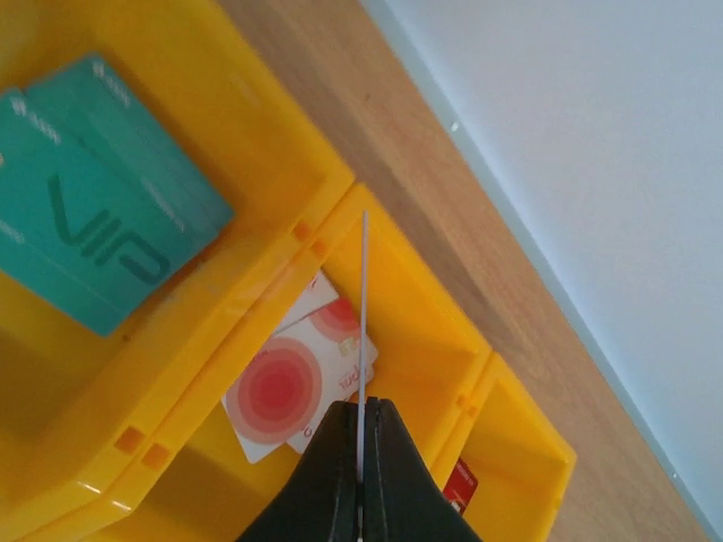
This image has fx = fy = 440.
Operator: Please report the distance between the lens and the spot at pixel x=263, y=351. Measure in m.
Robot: 0.222 m
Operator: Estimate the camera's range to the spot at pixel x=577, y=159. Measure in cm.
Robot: 31.0 cm
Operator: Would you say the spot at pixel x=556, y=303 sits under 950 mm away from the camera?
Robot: yes
